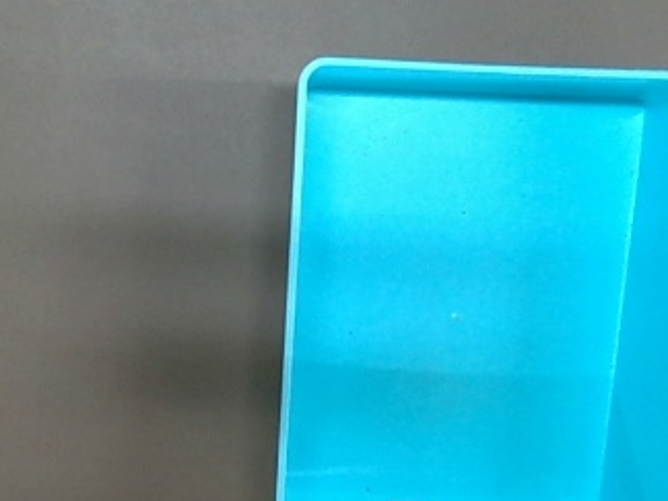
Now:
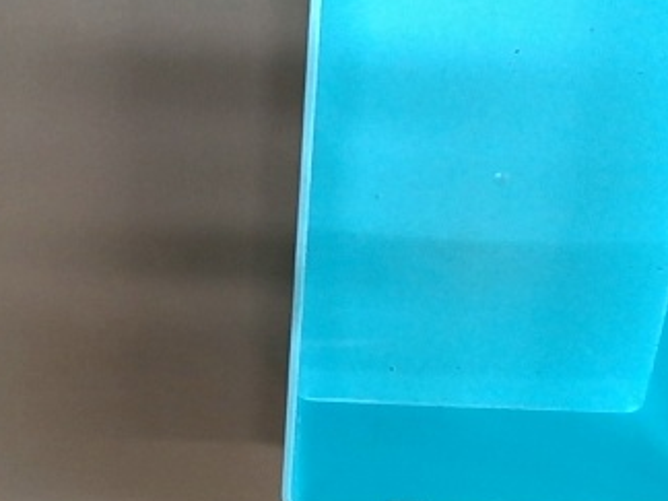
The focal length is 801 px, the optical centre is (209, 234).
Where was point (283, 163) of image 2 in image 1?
[271, 304]
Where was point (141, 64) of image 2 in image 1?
[152, 219]
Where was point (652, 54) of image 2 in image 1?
[574, 217]
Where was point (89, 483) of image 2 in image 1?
out of view
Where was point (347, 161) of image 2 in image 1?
[325, 303]
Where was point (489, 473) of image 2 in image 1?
out of view
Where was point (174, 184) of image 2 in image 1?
[177, 321]
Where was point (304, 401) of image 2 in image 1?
out of view
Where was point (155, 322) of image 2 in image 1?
[156, 445]
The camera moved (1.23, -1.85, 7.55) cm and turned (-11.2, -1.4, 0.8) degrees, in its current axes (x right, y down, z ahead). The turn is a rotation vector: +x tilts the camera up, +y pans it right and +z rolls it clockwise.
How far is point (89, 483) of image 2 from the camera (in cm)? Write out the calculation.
Same point in image 1: out of view, so can't triangulate
Depth by eye ≈ 53.7 cm
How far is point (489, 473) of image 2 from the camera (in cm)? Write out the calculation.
Same point in image 1: out of view, so can't triangulate
Depth by eye ≈ 44.3 cm
